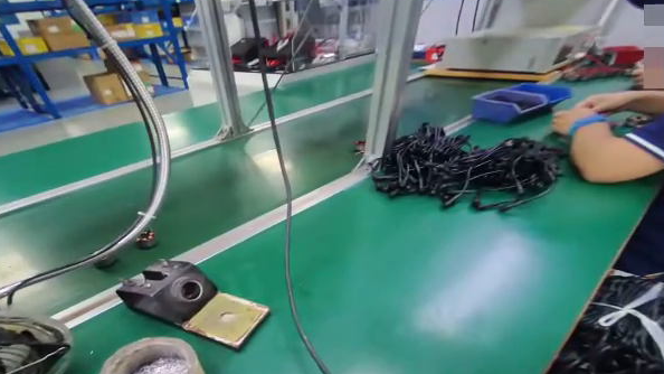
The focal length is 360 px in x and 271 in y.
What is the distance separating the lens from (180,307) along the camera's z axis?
0.328 m

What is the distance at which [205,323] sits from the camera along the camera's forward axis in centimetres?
34.3

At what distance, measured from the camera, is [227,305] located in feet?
1.209

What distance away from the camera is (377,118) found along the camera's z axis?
2.358ft

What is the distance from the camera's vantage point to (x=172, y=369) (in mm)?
287

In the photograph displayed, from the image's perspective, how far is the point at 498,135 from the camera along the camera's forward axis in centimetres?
110.0

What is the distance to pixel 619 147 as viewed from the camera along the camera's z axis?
2.288ft

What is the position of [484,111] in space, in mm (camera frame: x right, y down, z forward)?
(369, -235, 1071)

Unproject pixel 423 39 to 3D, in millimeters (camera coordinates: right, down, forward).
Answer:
(432, -957, 2225)

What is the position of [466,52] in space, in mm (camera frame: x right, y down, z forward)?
(470, -626, 1623)

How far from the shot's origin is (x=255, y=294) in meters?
0.402

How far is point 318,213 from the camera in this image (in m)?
0.597

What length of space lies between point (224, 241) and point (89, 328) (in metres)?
0.235
